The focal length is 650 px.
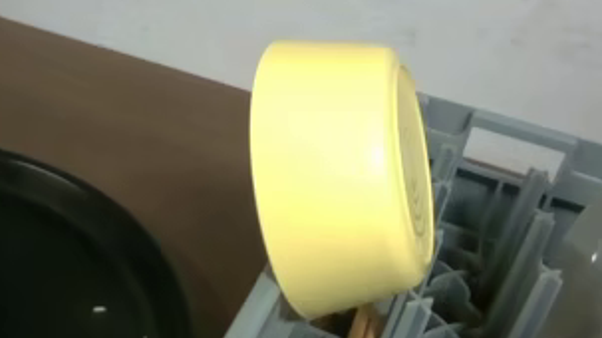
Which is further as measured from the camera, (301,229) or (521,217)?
(521,217)

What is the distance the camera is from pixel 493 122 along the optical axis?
1.481ft

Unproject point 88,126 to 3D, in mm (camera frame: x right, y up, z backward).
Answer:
(-180, 36, -526)

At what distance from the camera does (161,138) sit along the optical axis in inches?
21.10

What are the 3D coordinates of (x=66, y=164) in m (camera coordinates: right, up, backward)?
(-0.177, 0.004, -0.469)

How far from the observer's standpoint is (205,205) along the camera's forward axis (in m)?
0.464

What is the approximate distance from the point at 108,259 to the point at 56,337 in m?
0.066

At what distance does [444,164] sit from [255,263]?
14.0cm

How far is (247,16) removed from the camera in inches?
24.92

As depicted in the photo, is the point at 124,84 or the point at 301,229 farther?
the point at 124,84

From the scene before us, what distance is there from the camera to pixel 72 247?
38.2 cm

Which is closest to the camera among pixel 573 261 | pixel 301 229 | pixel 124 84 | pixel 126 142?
pixel 301 229

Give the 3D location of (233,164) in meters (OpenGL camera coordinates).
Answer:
(-0.057, 0.004, -0.525)

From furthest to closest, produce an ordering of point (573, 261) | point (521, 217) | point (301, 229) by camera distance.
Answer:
point (521, 217)
point (573, 261)
point (301, 229)

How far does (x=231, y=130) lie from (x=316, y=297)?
0.355 metres

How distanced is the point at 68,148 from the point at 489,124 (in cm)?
31.1

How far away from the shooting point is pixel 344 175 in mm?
220

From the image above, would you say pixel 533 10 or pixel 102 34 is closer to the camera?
pixel 533 10

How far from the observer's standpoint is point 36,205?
0.405 meters

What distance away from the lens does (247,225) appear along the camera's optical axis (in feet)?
1.486

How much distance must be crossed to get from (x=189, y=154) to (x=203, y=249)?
126 mm

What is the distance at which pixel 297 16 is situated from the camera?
621 mm

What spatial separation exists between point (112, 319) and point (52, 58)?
1.269ft
